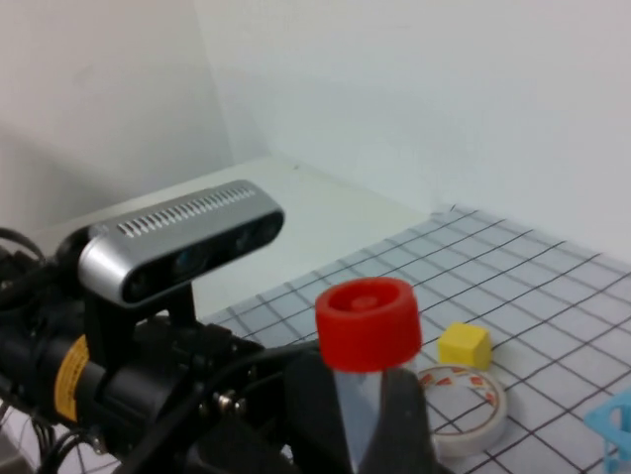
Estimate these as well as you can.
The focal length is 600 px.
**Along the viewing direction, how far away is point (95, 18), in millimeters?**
Roughly 1106 millimeters from the viewpoint.

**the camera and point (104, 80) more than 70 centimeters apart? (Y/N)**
Y

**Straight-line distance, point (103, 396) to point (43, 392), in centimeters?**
I get 4.3 centimeters.

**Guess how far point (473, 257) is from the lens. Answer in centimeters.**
About 72.3 centimeters.

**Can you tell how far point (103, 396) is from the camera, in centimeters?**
It's roughly 26.0 centimeters from the lens.

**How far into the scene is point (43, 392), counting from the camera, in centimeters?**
I'd estimate 28.3 centimeters.

